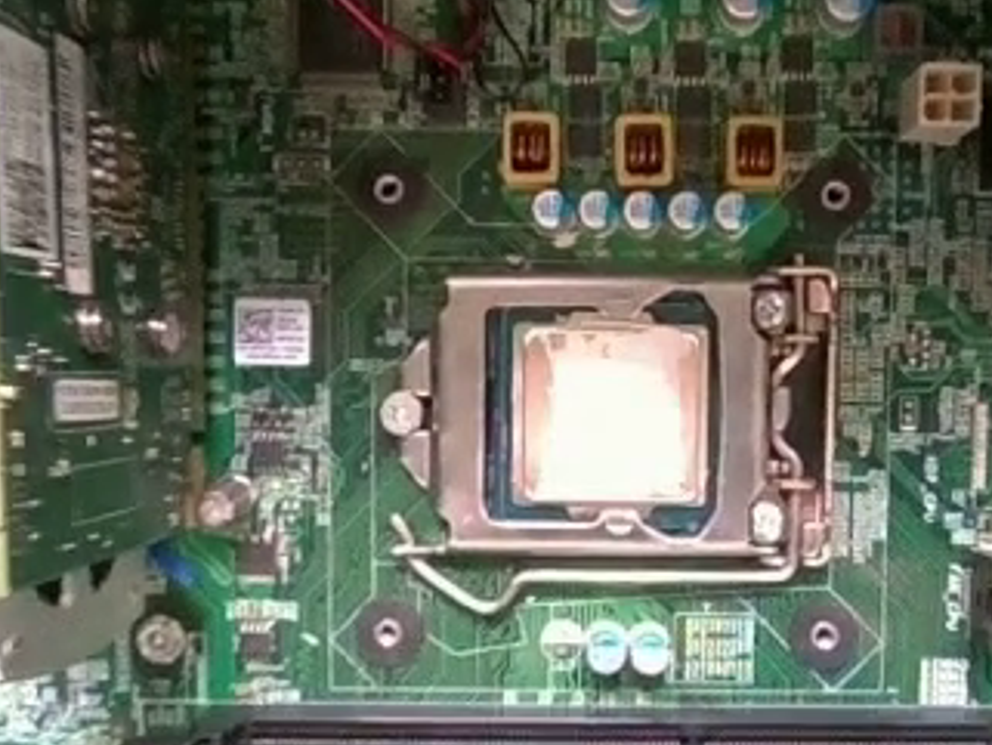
The real width of the small white connector near x=947, y=88 is roughly 12 mm.
The camera is separated from the small white connector near x=947, y=88 by 193 mm.
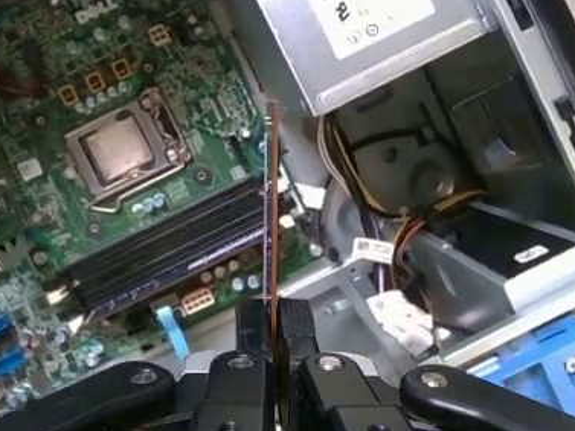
The real width of the processor socket near x=128, y=146 is roughly 67 mm.
The camera is separated from the processor socket near x=128, y=146 by 373 mm.
